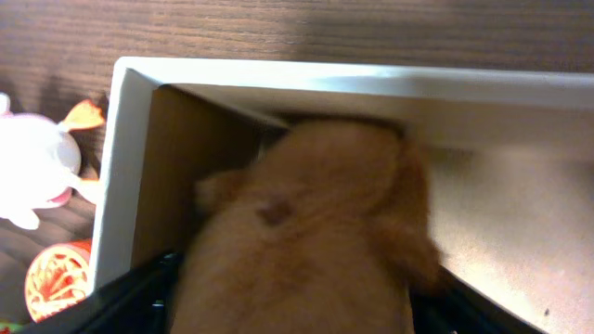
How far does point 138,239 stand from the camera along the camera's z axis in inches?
3.26

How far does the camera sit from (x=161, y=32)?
188mm

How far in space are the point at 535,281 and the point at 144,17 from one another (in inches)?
10.28

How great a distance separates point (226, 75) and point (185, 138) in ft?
0.111

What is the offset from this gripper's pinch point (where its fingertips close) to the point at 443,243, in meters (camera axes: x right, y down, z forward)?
(0.074, 0.004, 0.053)

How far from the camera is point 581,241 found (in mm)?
135

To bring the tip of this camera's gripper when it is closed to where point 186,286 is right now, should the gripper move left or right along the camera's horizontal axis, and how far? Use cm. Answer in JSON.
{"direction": "left", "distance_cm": 2.7}

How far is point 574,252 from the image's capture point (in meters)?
0.136

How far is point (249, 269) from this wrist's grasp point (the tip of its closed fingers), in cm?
2.9

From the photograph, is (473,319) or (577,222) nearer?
(473,319)

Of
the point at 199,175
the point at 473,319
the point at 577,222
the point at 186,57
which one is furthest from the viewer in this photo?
the point at 186,57

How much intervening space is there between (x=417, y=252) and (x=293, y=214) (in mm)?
32

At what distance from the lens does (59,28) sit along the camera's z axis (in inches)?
8.10

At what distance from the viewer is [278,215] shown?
0.251 ft

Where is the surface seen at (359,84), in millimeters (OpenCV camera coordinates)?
(14, -18, 66)

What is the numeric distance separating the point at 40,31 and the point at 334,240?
0.847 feet

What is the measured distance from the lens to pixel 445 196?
0.148 m

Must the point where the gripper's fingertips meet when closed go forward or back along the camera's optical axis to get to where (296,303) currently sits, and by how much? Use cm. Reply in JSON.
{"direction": "back", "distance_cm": 2.9}

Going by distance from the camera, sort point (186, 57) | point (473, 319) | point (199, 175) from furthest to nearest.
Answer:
point (186, 57)
point (199, 175)
point (473, 319)

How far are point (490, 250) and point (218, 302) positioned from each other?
0.444 ft

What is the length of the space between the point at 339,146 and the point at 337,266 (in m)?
0.034

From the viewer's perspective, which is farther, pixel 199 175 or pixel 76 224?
pixel 76 224

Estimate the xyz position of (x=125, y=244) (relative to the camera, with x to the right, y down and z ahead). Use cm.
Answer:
(-4.4, 2.1, 7.9)

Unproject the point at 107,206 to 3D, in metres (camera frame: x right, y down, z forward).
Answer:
(-0.046, 0.010, 0.073)

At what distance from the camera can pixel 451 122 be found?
0.093m

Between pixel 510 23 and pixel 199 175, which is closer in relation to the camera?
pixel 199 175

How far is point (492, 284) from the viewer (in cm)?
14.3
